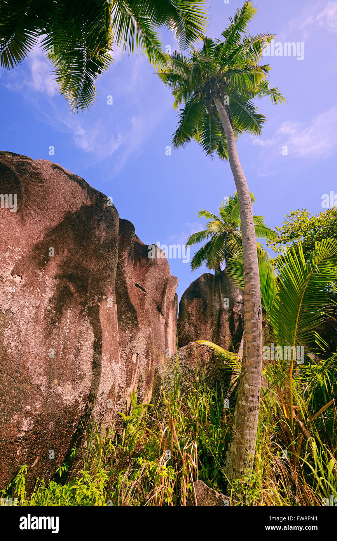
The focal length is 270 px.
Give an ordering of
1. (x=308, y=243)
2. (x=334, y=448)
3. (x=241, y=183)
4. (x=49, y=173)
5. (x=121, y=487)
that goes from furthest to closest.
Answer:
(x=308, y=243), (x=241, y=183), (x=49, y=173), (x=334, y=448), (x=121, y=487)

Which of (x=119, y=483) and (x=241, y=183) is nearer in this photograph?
(x=119, y=483)

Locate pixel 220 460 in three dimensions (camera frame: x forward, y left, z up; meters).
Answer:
(4.05, -0.78, -2.85)

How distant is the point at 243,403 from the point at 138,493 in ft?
6.04

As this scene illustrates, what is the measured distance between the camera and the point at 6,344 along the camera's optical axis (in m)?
3.61

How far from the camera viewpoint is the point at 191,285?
9.91m

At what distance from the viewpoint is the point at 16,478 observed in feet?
11.0

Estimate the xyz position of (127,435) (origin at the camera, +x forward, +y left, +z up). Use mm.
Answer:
(4051, 620, -2483)

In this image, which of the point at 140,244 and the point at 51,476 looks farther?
the point at 140,244

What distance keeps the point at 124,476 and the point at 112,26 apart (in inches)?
294

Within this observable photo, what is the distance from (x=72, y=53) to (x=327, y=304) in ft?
22.0

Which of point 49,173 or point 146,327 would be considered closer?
point 49,173

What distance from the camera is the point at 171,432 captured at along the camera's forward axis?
12.3 ft

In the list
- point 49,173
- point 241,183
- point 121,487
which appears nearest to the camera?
point 121,487

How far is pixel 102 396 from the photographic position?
444 cm

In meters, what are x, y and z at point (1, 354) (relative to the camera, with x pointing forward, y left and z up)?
(3.52, 2.19, -1.10)

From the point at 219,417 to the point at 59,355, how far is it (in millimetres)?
2751

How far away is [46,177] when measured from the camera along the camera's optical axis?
484 centimetres

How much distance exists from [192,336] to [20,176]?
648 cm

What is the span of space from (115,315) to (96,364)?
967mm

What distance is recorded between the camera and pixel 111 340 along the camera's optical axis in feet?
15.9

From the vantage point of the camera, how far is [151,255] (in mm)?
7016

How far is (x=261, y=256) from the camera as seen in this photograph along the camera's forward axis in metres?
6.21
